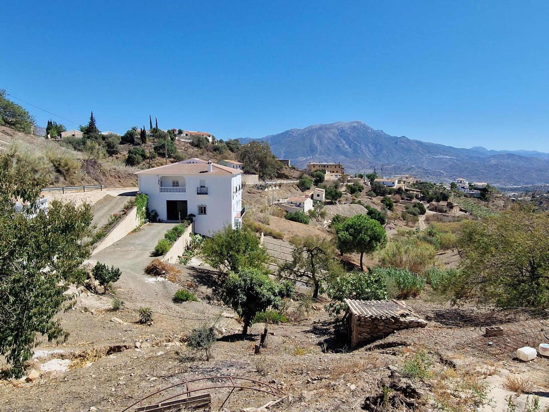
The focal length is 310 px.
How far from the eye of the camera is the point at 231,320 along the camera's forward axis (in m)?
13.1

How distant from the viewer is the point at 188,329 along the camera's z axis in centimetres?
1101

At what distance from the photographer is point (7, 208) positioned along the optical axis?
558 cm

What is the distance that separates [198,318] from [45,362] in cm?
564

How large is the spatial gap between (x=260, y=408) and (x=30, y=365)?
18.6ft

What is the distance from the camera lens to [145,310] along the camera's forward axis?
10891 mm

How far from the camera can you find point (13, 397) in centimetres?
586

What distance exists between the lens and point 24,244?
17.2 ft

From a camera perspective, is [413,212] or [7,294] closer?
[7,294]

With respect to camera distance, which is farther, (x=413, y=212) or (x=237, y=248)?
(x=413, y=212)

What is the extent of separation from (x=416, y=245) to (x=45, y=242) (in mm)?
37934

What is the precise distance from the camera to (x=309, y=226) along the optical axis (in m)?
45.5

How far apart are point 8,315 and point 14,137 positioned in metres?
32.2

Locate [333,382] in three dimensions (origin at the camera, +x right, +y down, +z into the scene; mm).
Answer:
(1142, 3405, 6016)

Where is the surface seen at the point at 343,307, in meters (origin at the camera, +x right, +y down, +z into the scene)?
(2.59, 3.82, 11.79)

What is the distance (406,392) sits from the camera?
5195 mm

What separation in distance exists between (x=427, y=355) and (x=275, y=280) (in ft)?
33.8

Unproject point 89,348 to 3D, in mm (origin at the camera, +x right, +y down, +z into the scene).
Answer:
(-4927, 3799, 8328)

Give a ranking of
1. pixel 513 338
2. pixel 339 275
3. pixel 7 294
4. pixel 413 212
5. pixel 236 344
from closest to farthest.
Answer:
pixel 7 294
pixel 513 338
pixel 236 344
pixel 339 275
pixel 413 212

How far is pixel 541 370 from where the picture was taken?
6.16 meters

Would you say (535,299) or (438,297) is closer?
(535,299)

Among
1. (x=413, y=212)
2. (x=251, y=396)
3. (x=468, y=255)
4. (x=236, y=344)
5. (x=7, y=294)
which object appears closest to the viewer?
(x=7, y=294)

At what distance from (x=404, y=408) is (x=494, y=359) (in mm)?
3471
